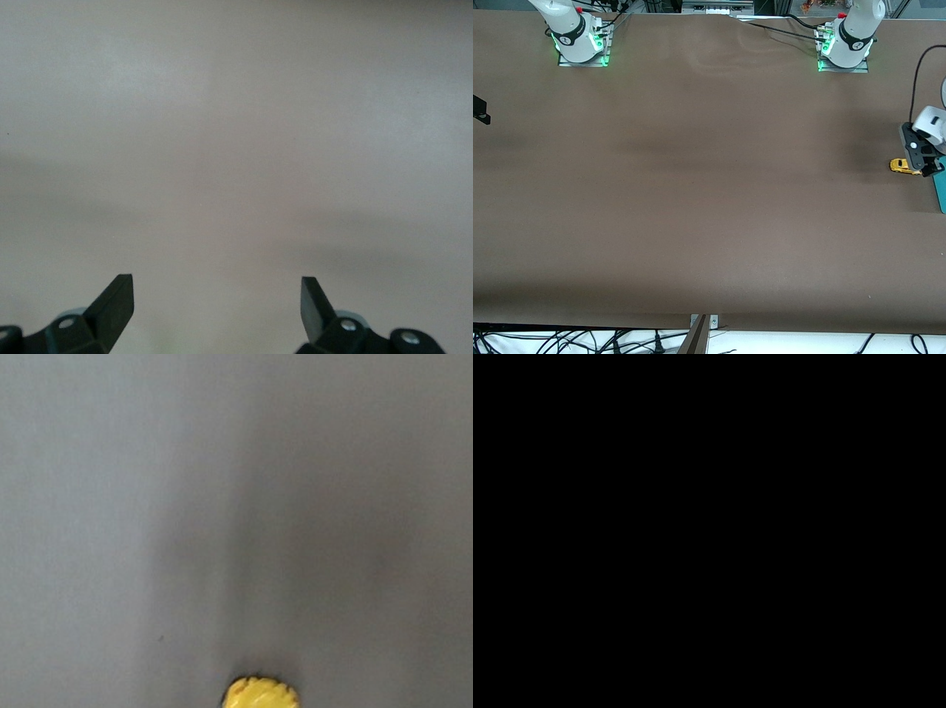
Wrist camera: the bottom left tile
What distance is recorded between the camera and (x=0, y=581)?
0.987 feet

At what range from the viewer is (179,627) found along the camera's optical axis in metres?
0.312

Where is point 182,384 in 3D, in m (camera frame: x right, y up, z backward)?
(-0.028, 0.076, -0.300)

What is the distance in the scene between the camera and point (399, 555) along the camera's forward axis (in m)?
0.319

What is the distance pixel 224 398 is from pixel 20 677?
0.623ft

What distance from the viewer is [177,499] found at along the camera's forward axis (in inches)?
12.01

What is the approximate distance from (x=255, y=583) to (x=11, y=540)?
0.133 meters

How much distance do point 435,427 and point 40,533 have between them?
22.6cm

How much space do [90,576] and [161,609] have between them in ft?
0.139

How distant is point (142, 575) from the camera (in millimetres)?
307

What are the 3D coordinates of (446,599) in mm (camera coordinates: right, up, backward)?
(127, -41, -325)

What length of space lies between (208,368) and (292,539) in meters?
0.102

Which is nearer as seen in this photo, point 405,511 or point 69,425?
point 69,425

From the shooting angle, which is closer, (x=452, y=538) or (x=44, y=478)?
(x=44, y=478)

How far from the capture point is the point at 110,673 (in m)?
0.311

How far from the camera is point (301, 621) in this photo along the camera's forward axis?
318mm

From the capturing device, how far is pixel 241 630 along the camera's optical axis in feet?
1.035

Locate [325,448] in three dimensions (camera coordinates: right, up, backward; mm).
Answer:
(50, 45, -309)

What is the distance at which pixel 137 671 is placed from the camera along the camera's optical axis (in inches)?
12.30

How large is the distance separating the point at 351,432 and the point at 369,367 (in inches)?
1.42
